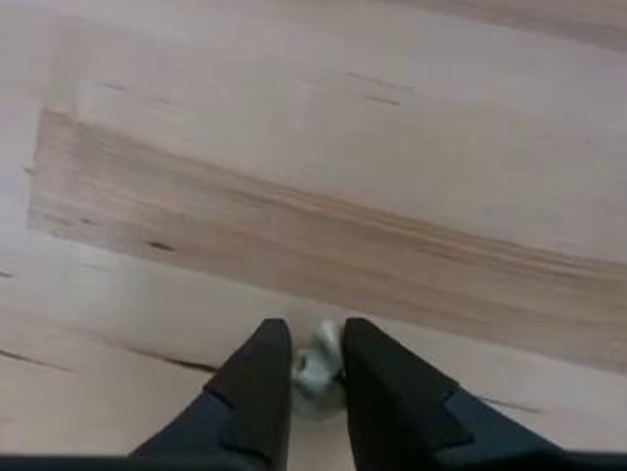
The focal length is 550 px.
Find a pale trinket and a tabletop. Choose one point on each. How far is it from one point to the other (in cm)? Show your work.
Pale trinket: at (314, 366), depth ≈ 10.4 cm
Tabletop: at (402, 146), depth ≈ 9.6 cm
Gap across the image ≈ 4.3 cm
Depth gap = 10.4 - 9.6 = 0.8 cm
Total distance = √(gap across the image² + depth gap²) = √(4.3² + 0.8²) = 4.4 cm
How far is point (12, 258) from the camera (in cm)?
10.9
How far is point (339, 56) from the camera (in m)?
0.094
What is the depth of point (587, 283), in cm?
9.7
